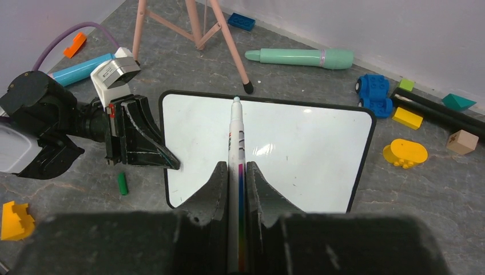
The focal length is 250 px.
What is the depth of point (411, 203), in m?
0.435
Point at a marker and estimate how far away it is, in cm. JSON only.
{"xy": [236, 163], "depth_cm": 13.3}
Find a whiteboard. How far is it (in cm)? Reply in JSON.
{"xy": [307, 138], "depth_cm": 34.6}
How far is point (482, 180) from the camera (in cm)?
44.5
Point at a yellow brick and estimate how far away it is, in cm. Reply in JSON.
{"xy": [403, 117], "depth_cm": 48.9}
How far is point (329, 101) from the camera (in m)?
0.526
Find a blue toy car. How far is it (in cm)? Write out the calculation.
Position in the image: (373, 84)
Edges: (370, 74), (377, 117)
Size in pixels = sqrt((377 - 370)^2 + (117 - 74)^2) = 44 px
Physical size ≈ 8.7 cm
Distance from the camera = focal length * physical size / size in pixels = 250 * 8.7 / 44 = 49.4 cm
